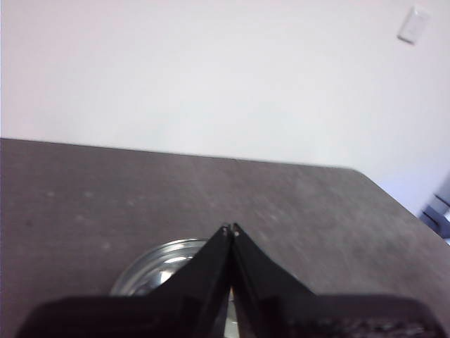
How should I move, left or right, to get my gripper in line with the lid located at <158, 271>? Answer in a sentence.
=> With respect to the fingers, the lid located at <158, 271> is located on the left.
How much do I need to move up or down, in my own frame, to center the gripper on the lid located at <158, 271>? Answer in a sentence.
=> The TCP, moving up or down in the tool frame to center on the lid located at <158, 271>, needs to go 167 mm down.
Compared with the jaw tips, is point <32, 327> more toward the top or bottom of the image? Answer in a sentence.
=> Point <32, 327> is closer to the bottom edge than the jaw tips.
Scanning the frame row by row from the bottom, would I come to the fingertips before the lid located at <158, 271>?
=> No.
